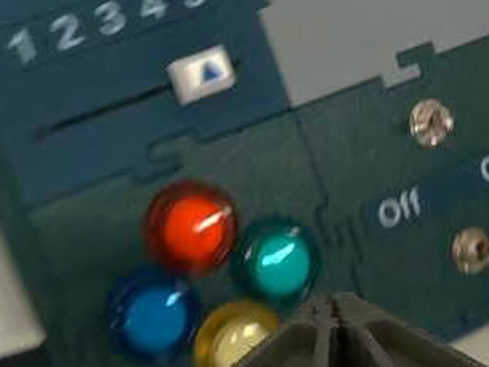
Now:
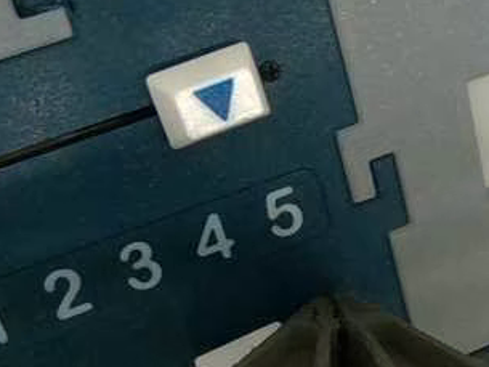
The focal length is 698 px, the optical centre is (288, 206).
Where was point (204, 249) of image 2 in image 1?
[145, 11]
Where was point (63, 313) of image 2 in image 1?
[65, 43]
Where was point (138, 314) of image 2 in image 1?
[110, 48]
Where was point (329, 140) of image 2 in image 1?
out of view
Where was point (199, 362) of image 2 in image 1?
[148, 84]
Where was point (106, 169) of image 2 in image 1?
out of view
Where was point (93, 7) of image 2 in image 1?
out of view
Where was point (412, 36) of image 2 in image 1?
out of view
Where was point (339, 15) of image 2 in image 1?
out of view
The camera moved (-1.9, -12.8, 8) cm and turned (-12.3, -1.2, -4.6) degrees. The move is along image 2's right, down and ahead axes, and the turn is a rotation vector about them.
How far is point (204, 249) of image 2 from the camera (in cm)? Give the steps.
Match in image 1: (145, 11)
Lens distortion: small
Without the rotation = (145, 11) rotated by (12.3, 1.2, 4.6) degrees = (172, -174)
Shift in y = -174 − 249 = -423 px
Pixels from centre = -174 − 206 = -380 px
Depth = (focal length × move down − pixels from centre × move ahead) / shift = (698 × (-12.8) − (-380) × 8) / (-423) = (-8934.4 − (-3040)) / (-423) = -5894.4 / (-423) = 13.9 cm
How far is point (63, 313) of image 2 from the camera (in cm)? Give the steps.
Match in image 1: (65, 43)
Lens distortion: small
Without the rotation = (65, 43) rotated by (12.3, 1.2, 4.6) degrees = (85, -143)
Shift in y = -143 − 313 = -456 px
Pixels from centre = -143 − 206 = -349 px
Depth = (focal length × move down − pixels from centre × move ahead) / shift = (698 × (-12.8) − (-349) × 8) / (-456) = (-8934.4 − (-2792)) / (-456) = -6142.4 / (-456) = 13.5 cm
